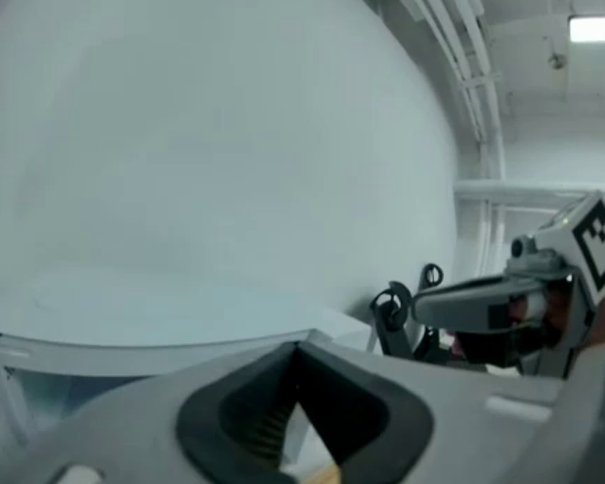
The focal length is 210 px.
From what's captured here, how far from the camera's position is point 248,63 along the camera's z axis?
0.51 metres

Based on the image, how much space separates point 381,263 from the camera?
1108 millimetres

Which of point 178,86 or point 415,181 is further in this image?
point 415,181

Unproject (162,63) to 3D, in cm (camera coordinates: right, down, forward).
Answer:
(-33.7, -44.6, 35.6)

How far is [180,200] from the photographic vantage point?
443 mm

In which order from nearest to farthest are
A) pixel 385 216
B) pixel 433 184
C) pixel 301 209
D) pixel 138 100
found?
pixel 138 100 < pixel 301 209 < pixel 385 216 < pixel 433 184

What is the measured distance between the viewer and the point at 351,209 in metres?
0.88

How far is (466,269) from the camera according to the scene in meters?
2.48

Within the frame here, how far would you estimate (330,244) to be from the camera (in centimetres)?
81.2

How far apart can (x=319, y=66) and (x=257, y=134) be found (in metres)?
0.46

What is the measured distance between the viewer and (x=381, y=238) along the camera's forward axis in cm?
108.3

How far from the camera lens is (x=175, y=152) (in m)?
0.42

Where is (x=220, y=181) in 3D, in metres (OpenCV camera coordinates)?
(-0.211, -0.158, 0.506)

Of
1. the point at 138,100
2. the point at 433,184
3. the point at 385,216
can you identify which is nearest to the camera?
the point at 138,100

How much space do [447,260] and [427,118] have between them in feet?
5.18

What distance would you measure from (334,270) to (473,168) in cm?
290.7

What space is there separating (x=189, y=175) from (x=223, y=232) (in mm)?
168

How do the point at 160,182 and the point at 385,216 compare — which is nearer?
the point at 160,182

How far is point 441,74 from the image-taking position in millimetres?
1935

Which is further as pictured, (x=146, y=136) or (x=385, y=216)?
(x=385, y=216)

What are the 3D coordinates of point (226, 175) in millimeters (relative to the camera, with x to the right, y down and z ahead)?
(-199, -175, 514)

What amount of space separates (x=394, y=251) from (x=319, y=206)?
0.68 m

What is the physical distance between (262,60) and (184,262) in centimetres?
65.7
